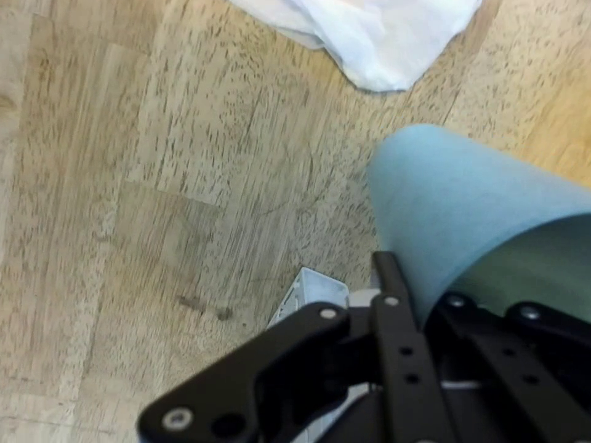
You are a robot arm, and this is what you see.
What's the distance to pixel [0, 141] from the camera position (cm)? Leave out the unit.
29.0
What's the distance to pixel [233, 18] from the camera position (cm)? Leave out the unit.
27.0
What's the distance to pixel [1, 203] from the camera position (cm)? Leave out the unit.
30.6
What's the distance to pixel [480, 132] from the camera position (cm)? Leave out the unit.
31.1
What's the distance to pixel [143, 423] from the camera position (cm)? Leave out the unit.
8.3
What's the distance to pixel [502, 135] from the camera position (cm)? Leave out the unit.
31.2
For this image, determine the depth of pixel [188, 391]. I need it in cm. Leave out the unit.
9.3
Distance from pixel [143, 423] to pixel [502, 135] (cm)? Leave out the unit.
30.4
